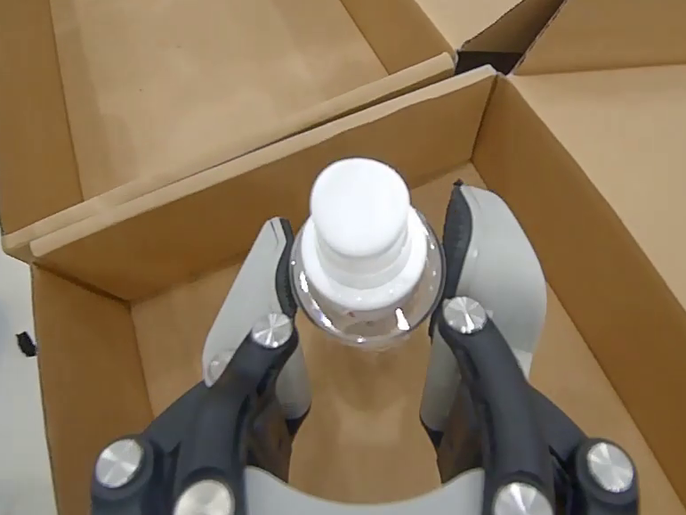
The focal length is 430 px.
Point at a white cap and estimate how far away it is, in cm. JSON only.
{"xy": [364, 237], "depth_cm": 8.2}
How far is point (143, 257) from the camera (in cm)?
19.6
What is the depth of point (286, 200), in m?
0.210
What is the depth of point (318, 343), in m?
0.215
